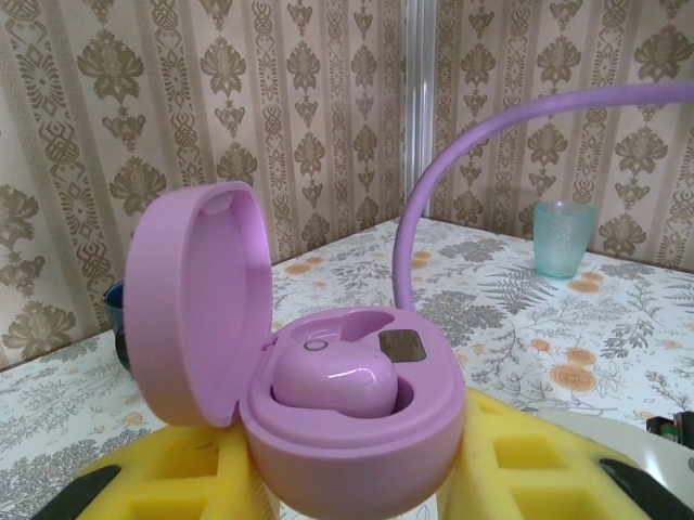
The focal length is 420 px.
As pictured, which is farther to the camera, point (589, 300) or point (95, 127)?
point (589, 300)

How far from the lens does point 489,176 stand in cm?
82.0

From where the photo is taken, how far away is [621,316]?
500 millimetres

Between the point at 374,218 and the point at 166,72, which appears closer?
the point at 166,72

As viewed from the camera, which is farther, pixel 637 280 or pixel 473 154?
pixel 473 154

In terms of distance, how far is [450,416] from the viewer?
63 millimetres

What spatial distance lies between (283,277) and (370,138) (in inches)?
13.36

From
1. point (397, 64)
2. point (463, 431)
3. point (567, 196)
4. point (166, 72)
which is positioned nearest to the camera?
point (463, 431)

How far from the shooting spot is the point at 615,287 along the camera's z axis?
1.863 ft

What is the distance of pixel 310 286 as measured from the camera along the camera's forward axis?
0.604 meters

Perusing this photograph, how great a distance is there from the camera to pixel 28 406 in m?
0.389

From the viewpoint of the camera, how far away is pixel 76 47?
437 millimetres

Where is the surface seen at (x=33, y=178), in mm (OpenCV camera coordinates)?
(-331, -86, 436)

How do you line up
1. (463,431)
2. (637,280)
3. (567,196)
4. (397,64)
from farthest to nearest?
(397,64)
(567,196)
(637,280)
(463,431)

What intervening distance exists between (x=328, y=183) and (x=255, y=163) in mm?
159

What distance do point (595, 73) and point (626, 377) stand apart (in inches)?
19.32

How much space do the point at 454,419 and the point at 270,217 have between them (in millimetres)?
634

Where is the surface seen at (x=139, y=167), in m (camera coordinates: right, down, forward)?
(-0.257, -0.113, 0.510)

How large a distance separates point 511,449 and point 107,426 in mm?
394

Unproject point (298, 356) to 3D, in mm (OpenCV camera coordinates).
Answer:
(-9, 16, 70)

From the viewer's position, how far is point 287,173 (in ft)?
2.232

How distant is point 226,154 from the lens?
1.942ft

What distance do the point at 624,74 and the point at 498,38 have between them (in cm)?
21.5
